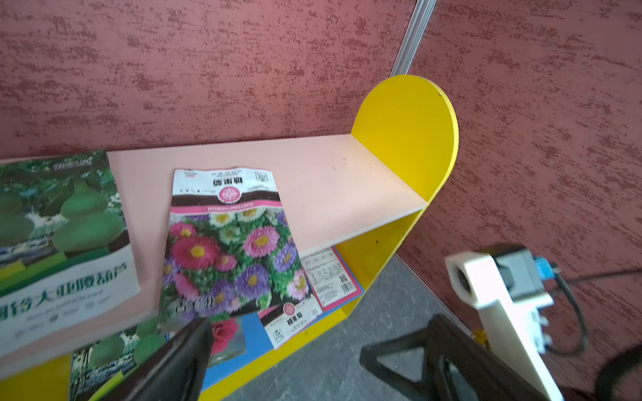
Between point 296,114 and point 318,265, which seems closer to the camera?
point 318,265

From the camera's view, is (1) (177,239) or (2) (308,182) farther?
(2) (308,182)

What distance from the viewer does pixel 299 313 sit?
1.455 feet

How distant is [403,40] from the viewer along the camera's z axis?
0.63 metres

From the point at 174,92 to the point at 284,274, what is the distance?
0.36 m

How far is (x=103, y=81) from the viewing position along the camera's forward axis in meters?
0.32

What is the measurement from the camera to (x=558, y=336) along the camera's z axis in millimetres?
548

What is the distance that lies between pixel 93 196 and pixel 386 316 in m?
0.67

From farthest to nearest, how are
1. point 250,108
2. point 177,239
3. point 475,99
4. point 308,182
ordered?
point 475,99 > point 250,108 > point 308,182 > point 177,239

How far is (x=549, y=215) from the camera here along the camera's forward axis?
51.0cm

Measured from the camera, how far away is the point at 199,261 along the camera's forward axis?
190 millimetres

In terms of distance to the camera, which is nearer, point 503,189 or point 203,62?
point 203,62

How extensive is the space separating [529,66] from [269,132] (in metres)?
0.59

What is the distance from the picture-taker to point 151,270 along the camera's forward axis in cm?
17.7

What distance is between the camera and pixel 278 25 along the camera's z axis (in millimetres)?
414

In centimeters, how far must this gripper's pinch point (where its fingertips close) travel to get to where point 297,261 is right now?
12.4

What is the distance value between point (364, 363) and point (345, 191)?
0.616 feet

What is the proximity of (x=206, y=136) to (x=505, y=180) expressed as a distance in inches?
27.69

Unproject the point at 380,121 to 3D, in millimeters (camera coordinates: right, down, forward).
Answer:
(108, -127, 395)

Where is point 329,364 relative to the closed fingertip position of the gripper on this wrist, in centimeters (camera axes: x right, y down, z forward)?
(2.5, 31.0, 42.8)

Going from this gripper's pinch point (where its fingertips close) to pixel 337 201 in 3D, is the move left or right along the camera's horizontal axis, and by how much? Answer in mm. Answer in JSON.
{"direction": "right", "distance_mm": 25}

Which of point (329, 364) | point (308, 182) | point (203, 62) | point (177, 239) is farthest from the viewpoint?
point (329, 364)

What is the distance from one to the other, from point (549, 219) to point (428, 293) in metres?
0.36

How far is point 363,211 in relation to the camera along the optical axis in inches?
11.62

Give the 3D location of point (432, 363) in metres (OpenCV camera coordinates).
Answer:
(0.051, 0.069, 0.101)

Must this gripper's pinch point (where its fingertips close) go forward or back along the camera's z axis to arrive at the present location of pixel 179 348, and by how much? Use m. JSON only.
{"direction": "back", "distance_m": 0.019}

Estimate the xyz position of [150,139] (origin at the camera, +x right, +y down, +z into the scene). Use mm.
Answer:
(-300, -99, 404)
